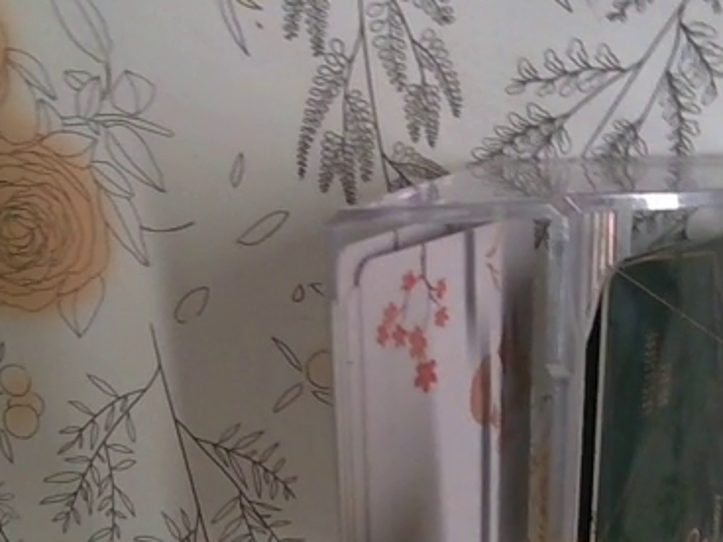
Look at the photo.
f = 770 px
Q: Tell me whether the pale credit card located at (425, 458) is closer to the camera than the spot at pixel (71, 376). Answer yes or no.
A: Yes
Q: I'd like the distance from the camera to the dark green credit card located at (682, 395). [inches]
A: 5.3
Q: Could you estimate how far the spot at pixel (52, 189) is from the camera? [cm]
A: 17.3
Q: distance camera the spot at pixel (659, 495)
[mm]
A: 135
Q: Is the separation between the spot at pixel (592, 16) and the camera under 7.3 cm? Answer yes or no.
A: No
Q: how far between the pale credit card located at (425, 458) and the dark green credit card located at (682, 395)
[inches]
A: 2.0
